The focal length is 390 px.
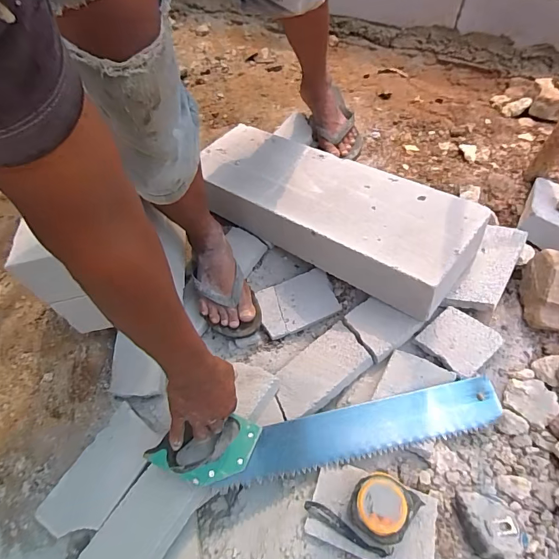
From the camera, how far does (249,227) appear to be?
2.812ft

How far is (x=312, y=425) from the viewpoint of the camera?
1.959 feet

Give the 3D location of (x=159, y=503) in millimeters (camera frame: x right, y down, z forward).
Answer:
(-180, 336, 584)

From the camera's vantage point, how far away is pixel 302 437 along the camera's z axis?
23.22 inches

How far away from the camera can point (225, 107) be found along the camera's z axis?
3.903ft

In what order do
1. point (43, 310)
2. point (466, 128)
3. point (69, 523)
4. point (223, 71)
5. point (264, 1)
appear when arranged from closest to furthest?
point (69, 523) → point (264, 1) → point (43, 310) → point (466, 128) → point (223, 71)

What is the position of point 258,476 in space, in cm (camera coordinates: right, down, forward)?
(-3.0, 28.5, 56.1)

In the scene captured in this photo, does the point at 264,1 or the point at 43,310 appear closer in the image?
the point at 264,1

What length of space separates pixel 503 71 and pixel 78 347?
1481 mm

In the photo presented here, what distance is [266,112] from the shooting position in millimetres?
1159

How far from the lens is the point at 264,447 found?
1.902 feet

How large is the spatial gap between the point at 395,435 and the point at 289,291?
0.33m

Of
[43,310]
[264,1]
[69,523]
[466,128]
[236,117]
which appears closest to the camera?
[69,523]

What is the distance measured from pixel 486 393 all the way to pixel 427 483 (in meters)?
0.16

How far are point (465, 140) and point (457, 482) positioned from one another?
0.82 metres

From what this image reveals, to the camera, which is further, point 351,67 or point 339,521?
point 351,67

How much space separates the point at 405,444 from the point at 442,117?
90.5cm

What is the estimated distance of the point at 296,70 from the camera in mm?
1363

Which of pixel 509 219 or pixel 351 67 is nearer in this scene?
pixel 509 219

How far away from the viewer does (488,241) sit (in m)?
0.75

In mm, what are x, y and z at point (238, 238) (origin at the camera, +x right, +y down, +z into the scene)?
(-90, -92, 863)

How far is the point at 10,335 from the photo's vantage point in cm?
80.2

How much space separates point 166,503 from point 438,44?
1.52 m
